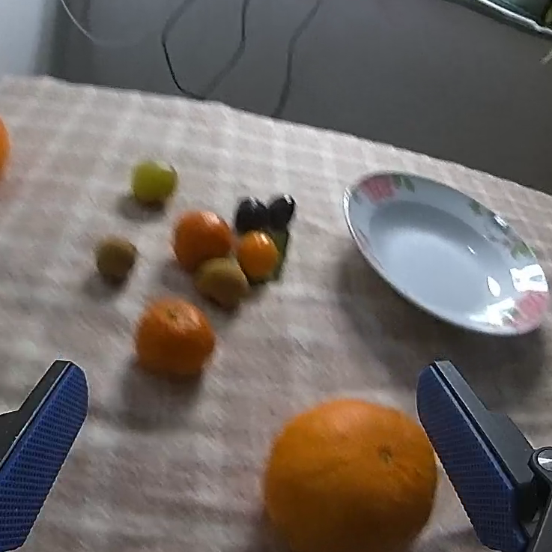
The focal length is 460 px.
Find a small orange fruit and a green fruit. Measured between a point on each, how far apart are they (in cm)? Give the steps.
Small orange fruit: pixel (175, 338), depth ≈ 20.8 cm
Green fruit: pixel (154, 179), depth ≈ 31.4 cm
Offset in the image plane ≈ 9.3 cm
Depth offset = 31.4 − 20.8 = 10.6 cm
Total distance = √(offset in the image plane² + depth offset²) = √(9.3² + 10.6²) = 14.1 cm
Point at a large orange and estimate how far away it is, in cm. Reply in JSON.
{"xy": [350, 476], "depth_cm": 14.2}
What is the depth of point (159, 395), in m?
0.211
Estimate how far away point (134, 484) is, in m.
0.173
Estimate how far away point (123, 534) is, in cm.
15.5
